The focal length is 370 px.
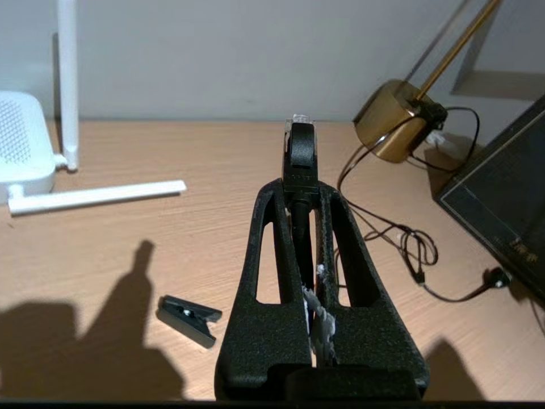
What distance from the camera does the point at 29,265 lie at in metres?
0.318

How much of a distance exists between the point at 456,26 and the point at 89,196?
65.0 centimetres

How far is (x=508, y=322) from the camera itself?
49.2cm

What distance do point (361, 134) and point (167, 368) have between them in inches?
20.16

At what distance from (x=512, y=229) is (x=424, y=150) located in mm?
204

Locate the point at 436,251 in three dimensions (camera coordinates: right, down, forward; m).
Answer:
(0.233, 0.068, 0.528)

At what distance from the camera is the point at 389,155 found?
645mm

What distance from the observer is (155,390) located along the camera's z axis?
294 millimetres

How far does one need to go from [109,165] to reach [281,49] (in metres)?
0.270

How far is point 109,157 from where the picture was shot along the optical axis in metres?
0.423

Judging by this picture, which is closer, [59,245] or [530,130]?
[59,245]

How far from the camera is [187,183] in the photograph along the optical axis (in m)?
0.442

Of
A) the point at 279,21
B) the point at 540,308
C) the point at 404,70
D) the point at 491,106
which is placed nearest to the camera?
the point at 279,21

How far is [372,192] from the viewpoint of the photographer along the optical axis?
563 millimetres

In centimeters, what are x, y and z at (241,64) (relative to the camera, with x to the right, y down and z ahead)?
(-4.1, -18.4, 48.8)

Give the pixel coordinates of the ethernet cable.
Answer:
[300,149]

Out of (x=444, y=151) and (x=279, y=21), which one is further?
(x=444, y=151)

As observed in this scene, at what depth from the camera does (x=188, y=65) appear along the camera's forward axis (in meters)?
0.450
